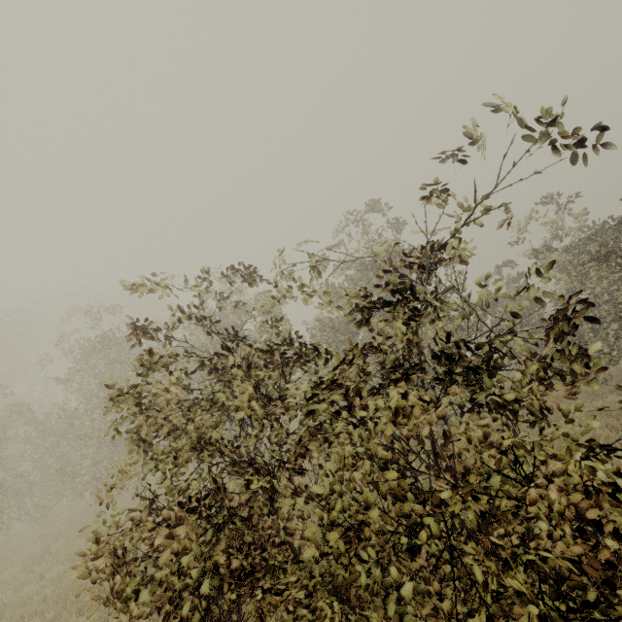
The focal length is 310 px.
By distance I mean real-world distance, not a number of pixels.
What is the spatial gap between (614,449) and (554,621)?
29.4 inches

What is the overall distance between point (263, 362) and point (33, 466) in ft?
44.5

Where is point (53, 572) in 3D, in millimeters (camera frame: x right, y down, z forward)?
(-6312, 6432, 7637)

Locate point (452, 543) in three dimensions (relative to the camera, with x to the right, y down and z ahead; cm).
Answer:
(69, 113, 151)

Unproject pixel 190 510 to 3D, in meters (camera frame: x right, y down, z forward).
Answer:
(-0.68, 1.13, 1.76)

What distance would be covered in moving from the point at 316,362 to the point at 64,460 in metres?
13.9

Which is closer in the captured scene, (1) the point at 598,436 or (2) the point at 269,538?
(2) the point at 269,538

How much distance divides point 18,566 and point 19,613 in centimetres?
336

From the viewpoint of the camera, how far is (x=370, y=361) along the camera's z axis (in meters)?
8.88

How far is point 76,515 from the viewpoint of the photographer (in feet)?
37.4

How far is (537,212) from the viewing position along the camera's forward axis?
25.5 ft

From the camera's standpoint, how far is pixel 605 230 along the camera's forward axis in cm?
711

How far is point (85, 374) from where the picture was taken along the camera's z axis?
11.9 m

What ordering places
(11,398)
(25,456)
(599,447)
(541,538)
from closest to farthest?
(599,447) < (541,538) < (25,456) < (11,398)

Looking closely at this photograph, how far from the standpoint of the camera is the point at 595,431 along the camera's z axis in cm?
684

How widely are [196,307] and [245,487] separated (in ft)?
5.89

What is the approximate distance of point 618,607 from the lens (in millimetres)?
1021

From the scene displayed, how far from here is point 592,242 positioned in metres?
7.72

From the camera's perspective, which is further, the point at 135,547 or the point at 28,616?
the point at 28,616

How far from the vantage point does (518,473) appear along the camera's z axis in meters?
1.35

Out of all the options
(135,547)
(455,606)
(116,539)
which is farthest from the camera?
(116,539)

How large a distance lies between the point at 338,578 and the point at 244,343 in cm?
197

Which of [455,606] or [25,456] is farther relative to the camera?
[25,456]
